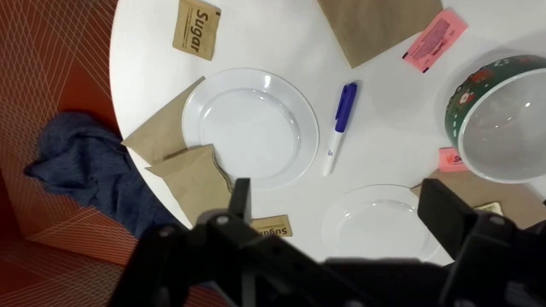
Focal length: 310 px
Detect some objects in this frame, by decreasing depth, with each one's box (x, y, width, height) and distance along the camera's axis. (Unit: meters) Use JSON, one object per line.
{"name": "dark blue cloth", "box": [24, 112, 157, 126], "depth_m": 0.793}
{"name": "white plate", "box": [321, 185, 119, 76], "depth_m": 0.483}
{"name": "brown sugar packet", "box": [146, 145, 85, 80], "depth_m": 0.476}
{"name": "brown paper napkin", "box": [122, 77, 109, 148], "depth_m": 0.475}
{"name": "brown sugar packet", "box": [122, 77, 83, 88], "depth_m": 0.453}
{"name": "brown paper napkin", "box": [428, 170, 118, 59], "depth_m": 0.433}
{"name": "white plate", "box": [182, 69, 137, 119], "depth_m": 0.423}
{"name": "pink sweetener packet", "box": [439, 148, 29, 24], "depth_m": 0.412}
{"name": "green bowl", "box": [444, 55, 102, 128], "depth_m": 0.363}
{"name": "brown sugar packet", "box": [172, 0, 49, 61], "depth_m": 0.363}
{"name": "brown paper napkin", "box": [318, 0, 124, 68], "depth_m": 0.342}
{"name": "pink sweetener packet", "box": [403, 9, 65, 64], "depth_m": 0.331}

